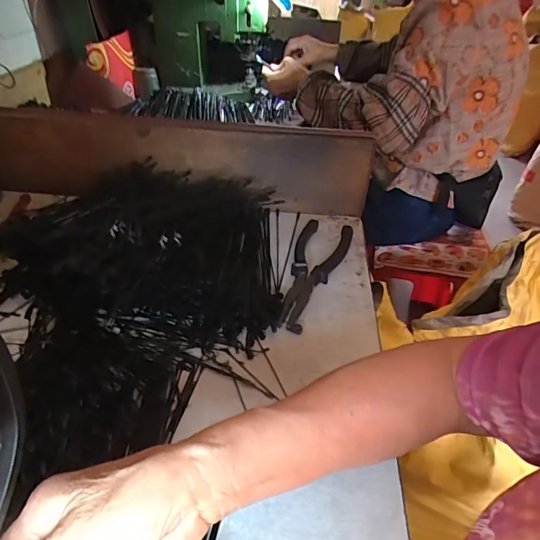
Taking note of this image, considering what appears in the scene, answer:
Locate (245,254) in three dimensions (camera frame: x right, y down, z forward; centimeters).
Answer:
(-2.9, -1.9, 50.4)

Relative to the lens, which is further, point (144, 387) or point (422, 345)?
point (144, 387)

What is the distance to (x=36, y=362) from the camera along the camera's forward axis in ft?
1.156

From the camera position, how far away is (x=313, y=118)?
32.66 inches

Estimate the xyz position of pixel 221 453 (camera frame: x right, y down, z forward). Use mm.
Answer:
(-25, 95, 217)

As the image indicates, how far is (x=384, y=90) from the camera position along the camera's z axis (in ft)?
2.220

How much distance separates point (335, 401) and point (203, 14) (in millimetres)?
817

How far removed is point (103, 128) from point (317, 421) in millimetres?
454

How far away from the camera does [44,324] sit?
399 millimetres

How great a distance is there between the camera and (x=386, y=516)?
0.285 m

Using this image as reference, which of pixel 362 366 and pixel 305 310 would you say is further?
pixel 305 310

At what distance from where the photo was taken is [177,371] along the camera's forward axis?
0.367m

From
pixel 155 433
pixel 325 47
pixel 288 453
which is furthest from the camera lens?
pixel 325 47

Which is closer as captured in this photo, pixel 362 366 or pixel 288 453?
pixel 288 453

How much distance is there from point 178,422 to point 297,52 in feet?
3.280

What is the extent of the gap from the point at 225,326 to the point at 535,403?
0.848 ft

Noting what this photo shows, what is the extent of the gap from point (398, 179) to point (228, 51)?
45.6 centimetres

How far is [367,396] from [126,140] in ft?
1.455

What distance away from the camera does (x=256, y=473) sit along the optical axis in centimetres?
22.9

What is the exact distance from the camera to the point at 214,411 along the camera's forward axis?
341 millimetres

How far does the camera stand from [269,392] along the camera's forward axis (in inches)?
14.06

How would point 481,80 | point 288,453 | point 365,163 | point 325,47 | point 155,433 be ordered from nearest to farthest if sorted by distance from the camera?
1. point 288,453
2. point 155,433
3. point 365,163
4. point 481,80
5. point 325,47

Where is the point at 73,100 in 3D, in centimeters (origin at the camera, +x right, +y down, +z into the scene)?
(-37.6, -32.4, 79.8)
